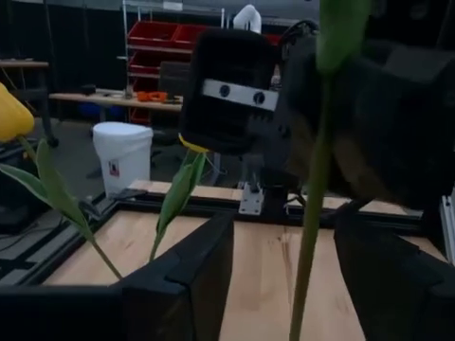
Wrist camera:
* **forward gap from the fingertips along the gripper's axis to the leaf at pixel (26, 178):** 163 mm
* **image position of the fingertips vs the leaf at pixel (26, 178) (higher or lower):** lower
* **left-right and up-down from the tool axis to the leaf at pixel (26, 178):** 226 mm to the left and 44 mm down
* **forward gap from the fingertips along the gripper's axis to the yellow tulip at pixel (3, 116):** 146 mm
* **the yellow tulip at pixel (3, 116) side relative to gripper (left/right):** left
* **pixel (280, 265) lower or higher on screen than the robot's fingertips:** lower
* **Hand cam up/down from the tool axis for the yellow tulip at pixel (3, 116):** up
